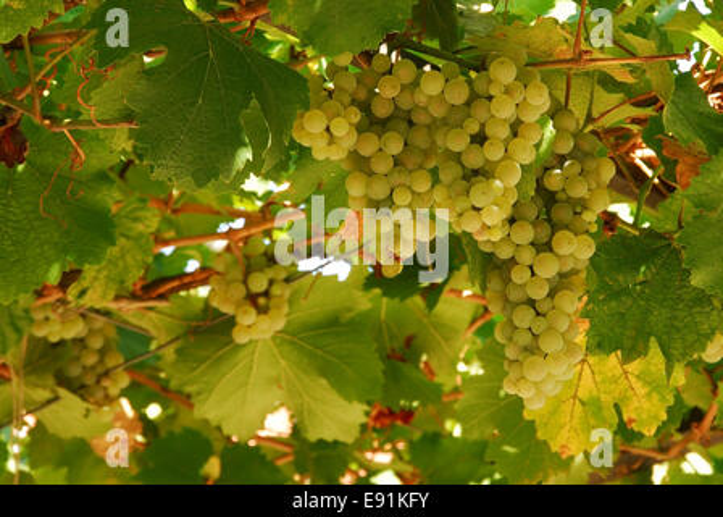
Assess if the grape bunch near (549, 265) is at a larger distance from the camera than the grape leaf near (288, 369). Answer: No
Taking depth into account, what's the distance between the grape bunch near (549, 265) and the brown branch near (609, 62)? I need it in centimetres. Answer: 12.3 centimeters
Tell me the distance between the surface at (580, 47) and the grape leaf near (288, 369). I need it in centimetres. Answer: 53.8 centimeters
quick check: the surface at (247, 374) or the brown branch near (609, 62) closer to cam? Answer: The brown branch near (609, 62)
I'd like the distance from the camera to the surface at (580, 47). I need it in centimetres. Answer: 79.3 centimeters
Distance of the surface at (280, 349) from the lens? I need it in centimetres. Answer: 123.3 centimeters
